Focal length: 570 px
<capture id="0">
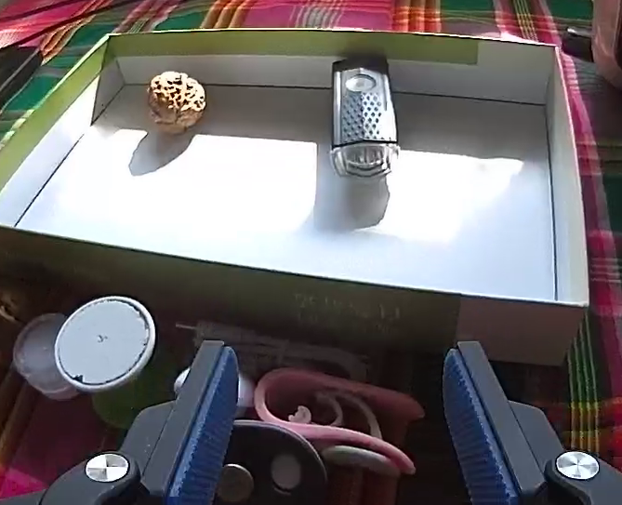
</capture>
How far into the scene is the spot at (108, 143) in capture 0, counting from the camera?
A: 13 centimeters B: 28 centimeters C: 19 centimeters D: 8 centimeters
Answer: B: 28 centimeters
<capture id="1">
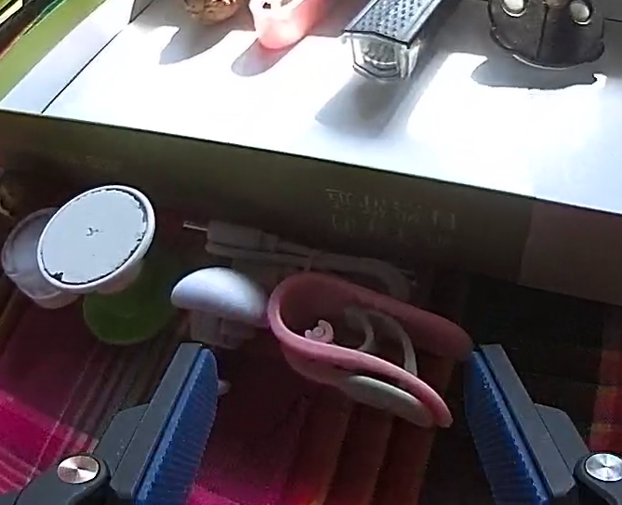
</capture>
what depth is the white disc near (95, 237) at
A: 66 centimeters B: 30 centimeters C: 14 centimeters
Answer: C: 14 centimeters
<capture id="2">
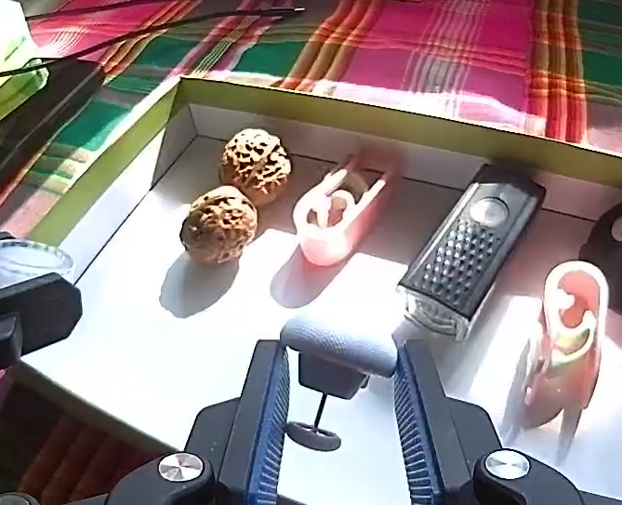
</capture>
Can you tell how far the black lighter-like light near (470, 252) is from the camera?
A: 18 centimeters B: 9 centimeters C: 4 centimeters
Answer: A: 18 centimeters
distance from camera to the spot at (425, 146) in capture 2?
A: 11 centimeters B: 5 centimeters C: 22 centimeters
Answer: C: 22 centimeters
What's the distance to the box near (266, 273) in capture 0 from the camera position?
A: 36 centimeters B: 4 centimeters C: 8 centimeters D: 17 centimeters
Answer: D: 17 centimeters
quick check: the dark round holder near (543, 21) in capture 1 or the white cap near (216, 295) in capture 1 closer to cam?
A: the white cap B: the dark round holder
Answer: A: the white cap
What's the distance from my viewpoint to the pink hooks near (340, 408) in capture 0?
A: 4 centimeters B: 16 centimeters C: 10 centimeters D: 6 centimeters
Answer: B: 16 centimeters
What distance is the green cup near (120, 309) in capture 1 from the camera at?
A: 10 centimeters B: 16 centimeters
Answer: B: 16 centimeters
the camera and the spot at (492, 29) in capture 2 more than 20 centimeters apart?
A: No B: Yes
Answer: B: Yes
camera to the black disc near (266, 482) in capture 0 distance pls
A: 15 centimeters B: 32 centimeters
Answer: A: 15 centimeters
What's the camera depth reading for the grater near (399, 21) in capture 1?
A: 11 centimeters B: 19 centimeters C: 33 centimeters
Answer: B: 19 centimeters
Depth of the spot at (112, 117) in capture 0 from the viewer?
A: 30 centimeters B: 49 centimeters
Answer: A: 30 centimeters
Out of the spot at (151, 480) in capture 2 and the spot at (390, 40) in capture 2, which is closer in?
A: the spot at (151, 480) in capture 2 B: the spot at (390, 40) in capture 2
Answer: A: the spot at (151, 480) in capture 2
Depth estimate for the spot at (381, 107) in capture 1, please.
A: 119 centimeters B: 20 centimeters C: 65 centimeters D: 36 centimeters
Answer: B: 20 centimeters
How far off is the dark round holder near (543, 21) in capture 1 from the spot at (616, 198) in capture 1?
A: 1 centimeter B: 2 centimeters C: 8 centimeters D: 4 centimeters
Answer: C: 8 centimeters
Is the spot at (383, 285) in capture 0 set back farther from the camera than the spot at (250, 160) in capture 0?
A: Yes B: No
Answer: B: No
